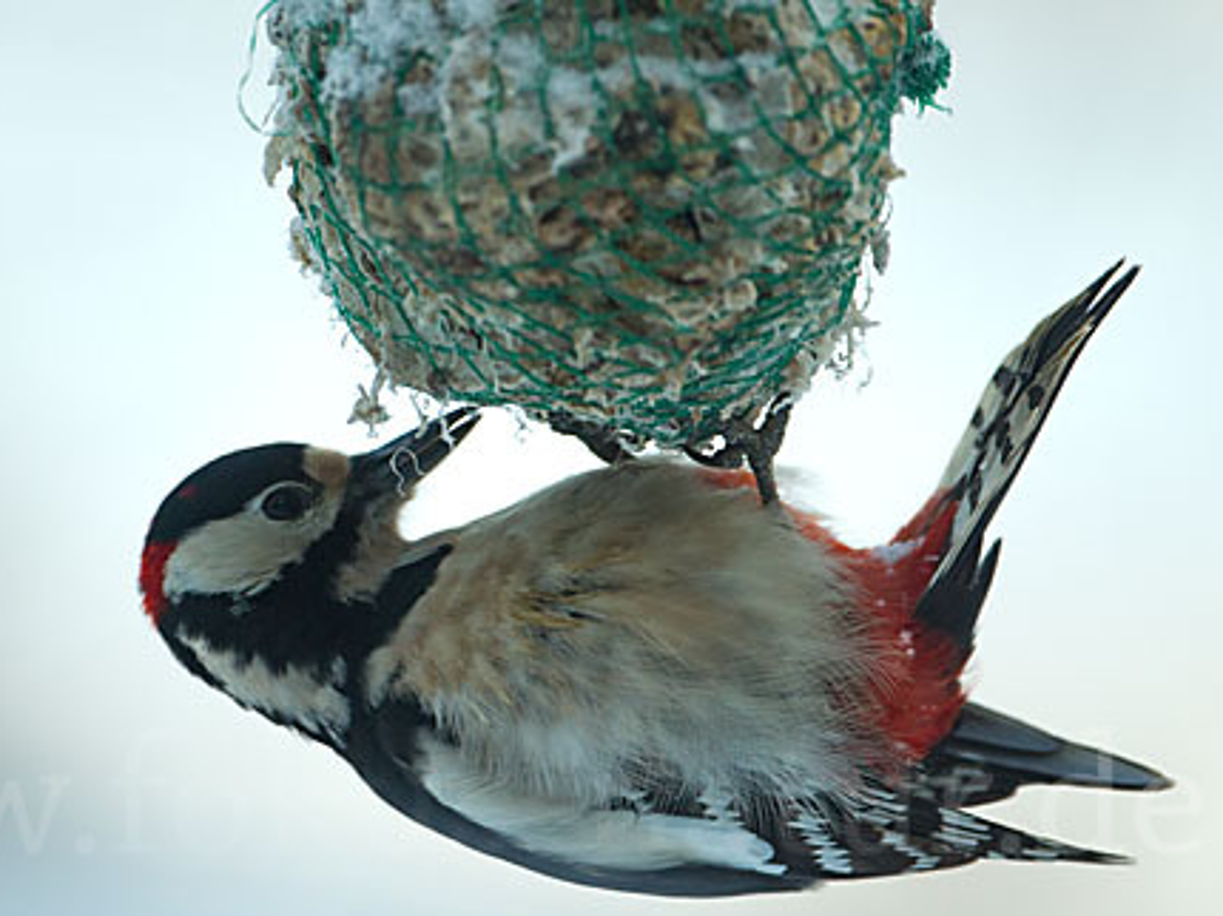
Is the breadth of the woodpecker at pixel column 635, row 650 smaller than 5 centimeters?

no

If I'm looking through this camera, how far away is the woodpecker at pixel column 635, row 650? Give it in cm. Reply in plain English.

The depth is 41 centimeters.

